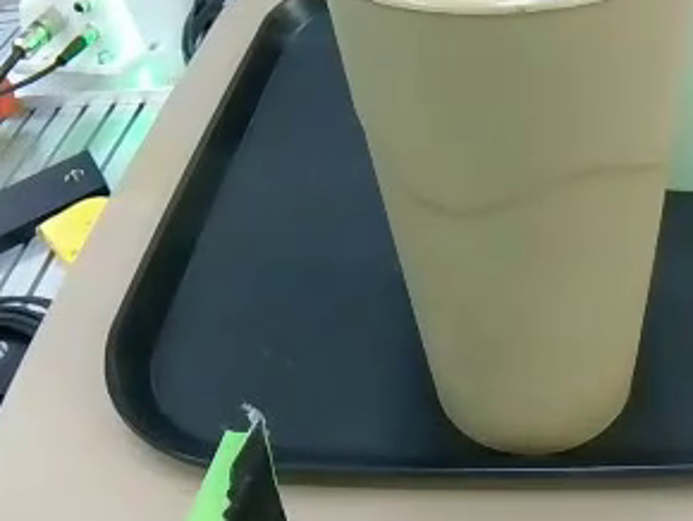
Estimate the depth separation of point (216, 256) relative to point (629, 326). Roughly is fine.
approximately 127 millimeters

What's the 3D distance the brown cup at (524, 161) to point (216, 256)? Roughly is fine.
approximately 203 millimeters

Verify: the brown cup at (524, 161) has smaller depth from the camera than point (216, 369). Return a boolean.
true

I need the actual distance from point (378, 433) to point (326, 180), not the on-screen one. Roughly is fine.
approximately 138 millimeters

